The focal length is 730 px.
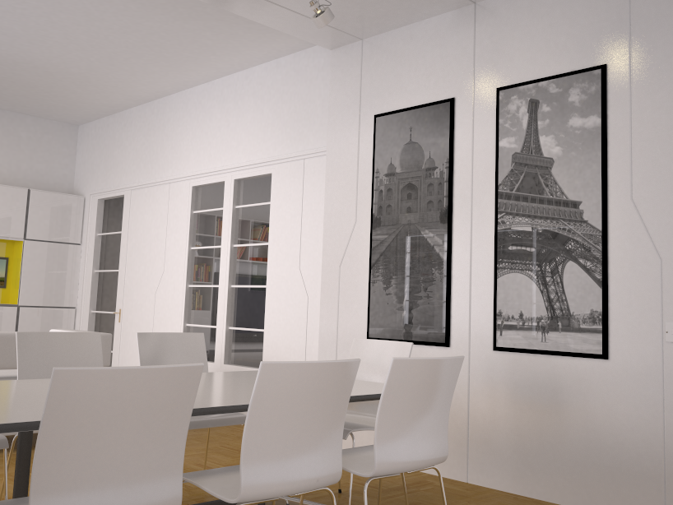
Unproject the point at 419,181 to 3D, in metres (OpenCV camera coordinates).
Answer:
(0.61, -0.53, 5.37)

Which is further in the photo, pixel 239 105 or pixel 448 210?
pixel 239 105

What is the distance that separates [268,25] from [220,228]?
248 centimetres

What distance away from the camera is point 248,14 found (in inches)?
217

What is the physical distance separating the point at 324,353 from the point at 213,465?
1.30 m

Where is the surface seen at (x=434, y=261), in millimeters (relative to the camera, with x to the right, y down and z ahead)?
(702, 67, 5210)

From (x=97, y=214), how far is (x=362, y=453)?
7080 millimetres

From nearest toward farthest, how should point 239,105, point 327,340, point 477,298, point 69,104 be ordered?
point 477,298 → point 327,340 → point 239,105 → point 69,104

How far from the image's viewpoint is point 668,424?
3992 mm

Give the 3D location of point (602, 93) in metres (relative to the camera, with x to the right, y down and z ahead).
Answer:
(1.62, -0.97, 4.40)

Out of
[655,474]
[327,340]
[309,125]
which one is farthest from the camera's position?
[309,125]

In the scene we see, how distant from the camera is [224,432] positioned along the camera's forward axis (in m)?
6.49

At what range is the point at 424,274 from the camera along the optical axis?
5264 mm

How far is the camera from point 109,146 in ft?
30.8

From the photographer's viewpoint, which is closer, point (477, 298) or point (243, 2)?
point (477, 298)

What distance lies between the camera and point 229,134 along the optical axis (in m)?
7.47

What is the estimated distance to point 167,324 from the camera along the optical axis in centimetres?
800

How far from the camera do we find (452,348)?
5.06 metres

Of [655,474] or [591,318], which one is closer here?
[655,474]

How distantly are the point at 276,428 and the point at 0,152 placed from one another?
8.17 meters

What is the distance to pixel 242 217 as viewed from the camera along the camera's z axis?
286 inches

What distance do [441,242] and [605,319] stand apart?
1.31m

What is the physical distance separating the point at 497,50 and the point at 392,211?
4.60 ft
